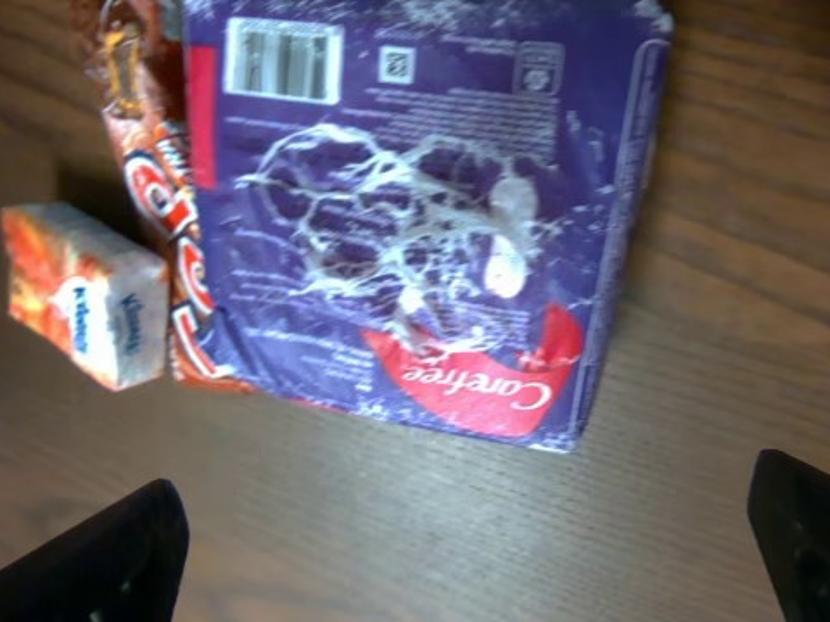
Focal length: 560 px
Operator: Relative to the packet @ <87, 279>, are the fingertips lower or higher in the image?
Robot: The fingertips are lower in the image.
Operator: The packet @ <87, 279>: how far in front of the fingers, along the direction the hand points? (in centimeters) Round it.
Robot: The forward distance from the fingertips along the tool axis to the packet @ <87, 279> is 11 centimeters.
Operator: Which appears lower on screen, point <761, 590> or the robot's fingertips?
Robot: Point <761, 590> is lower in the image.
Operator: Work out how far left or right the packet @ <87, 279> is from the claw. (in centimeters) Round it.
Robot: Centering the tool tip on the packet @ <87, 279> calls for a sideways translation of 13 centimeters to the left.
